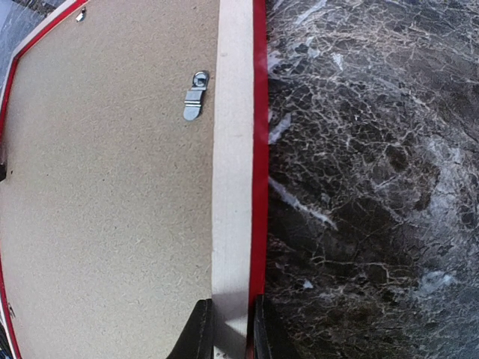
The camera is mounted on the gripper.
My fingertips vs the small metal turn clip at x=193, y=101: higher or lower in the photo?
In the photo, the fingertips appear lower than the small metal turn clip at x=193, y=101.
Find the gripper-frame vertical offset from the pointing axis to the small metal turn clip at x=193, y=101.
You'd move 7.1 cm up.
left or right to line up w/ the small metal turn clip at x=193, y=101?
Should be left.
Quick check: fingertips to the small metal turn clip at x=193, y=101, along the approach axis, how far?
Around 5.7 cm to go.
